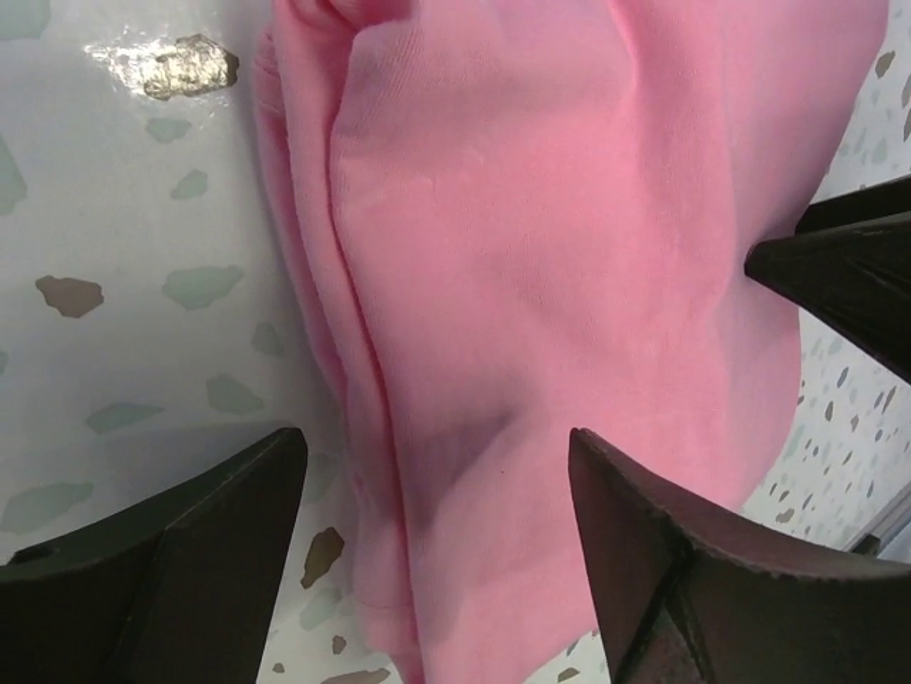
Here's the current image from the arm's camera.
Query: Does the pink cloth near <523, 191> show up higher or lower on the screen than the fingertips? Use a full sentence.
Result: The pink cloth near <523, 191> is higher in the camera image.
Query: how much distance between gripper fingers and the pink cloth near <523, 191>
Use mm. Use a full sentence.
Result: The distance from the fingertips to the pink cloth near <523, 191> is 69 mm.
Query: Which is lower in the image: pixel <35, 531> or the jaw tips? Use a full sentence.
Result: Pixel <35, 531> is lower in the image.
